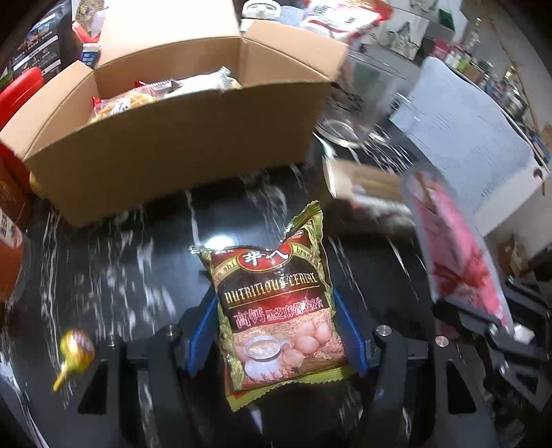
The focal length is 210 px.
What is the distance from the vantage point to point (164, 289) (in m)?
0.113

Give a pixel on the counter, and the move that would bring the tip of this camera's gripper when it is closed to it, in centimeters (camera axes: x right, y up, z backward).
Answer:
(103, 275), offset (-11.7, 0.6, 2.3)

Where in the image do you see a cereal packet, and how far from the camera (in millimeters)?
(276, 310), 78 millimeters

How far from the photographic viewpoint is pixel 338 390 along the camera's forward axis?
0.096 m

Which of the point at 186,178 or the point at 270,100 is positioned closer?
the point at 270,100

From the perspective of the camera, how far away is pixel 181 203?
0.476ft

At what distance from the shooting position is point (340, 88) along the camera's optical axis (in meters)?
0.150

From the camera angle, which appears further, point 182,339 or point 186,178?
point 186,178

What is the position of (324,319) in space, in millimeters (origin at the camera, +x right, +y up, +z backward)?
(20, -34, -78)

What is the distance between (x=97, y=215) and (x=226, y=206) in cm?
11.0

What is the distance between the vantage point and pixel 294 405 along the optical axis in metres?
0.089

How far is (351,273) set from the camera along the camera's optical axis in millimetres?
137

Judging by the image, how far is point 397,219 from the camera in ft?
0.398

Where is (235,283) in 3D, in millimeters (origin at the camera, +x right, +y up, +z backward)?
(-17, -21, -86)

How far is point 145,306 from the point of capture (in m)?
0.105

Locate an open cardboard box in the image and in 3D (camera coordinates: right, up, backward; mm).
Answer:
(179, 144), at (-60, 56, -115)

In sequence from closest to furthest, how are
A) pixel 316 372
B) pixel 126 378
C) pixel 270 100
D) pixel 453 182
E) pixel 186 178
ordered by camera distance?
pixel 126 378 → pixel 316 372 → pixel 270 100 → pixel 186 178 → pixel 453 182

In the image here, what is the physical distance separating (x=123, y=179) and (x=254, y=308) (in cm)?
12.1

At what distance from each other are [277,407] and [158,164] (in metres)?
0.165

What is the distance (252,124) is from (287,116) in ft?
0.090

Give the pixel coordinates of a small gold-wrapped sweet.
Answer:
(74, 351)
